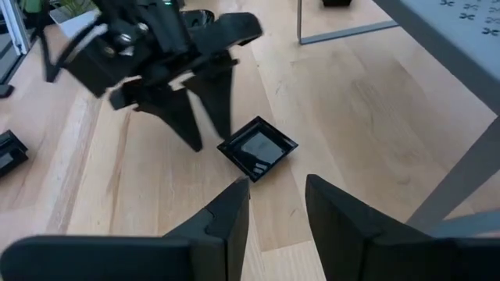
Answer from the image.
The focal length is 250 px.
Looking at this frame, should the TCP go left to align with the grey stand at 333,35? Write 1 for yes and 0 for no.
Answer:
0
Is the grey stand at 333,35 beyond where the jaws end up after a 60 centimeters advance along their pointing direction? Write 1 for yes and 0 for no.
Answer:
0
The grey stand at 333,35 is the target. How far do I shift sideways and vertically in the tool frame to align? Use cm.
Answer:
right 12.1 centimeters; up 7.5 centimeters
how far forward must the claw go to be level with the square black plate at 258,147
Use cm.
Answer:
16.0 centimeters
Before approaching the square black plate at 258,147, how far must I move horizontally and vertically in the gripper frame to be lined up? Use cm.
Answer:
left 0.3 centimeters; down 4.6 centimeters
